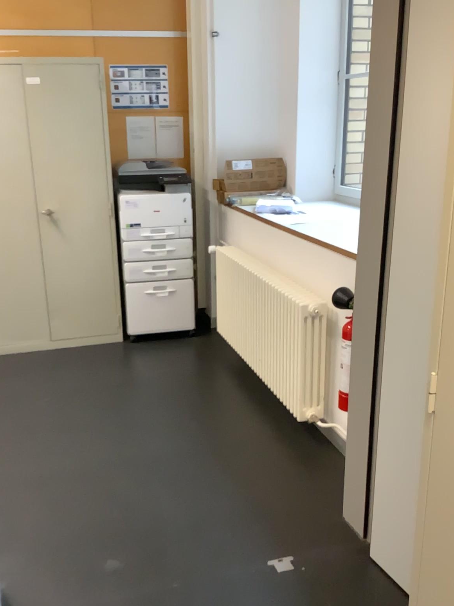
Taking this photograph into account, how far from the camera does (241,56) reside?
14.4ft

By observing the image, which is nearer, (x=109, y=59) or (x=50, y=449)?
(x=50, y=449)

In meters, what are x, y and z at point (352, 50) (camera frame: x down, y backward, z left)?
(-1.71, -4.34, -0.85)

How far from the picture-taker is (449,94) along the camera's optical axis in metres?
1.17

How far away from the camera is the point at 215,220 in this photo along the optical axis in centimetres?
461

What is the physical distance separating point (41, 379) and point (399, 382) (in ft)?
8.41

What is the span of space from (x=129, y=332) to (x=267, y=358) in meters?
1.40

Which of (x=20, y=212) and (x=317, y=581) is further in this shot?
(x=20, y=212)

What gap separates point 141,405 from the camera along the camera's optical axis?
3488mm

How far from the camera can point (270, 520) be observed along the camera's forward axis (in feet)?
8.04

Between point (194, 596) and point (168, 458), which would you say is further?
point (168, 458)

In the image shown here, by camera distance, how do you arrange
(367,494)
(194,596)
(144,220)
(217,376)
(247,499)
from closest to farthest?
1. (194,596)
2. (367,494)
3. (247,499)
4. (217,376)
5. (144,220)

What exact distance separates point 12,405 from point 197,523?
5.04ft

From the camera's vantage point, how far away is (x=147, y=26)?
14.8 feet

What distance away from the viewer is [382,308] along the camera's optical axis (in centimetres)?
205

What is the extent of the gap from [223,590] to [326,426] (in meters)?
1.05

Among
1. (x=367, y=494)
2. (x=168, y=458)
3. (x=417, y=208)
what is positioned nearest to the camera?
(x=417, y=208)

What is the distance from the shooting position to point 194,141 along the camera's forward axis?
4651 millimetres

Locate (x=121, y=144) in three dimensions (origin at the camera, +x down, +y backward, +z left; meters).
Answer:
(-1.16, -4.61, 0.78)

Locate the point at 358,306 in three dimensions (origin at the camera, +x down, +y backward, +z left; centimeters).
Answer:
(1, -223, -46)

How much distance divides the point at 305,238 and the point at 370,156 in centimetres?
124

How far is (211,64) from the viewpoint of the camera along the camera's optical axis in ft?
14.1

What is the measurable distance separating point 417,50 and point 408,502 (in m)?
1.32
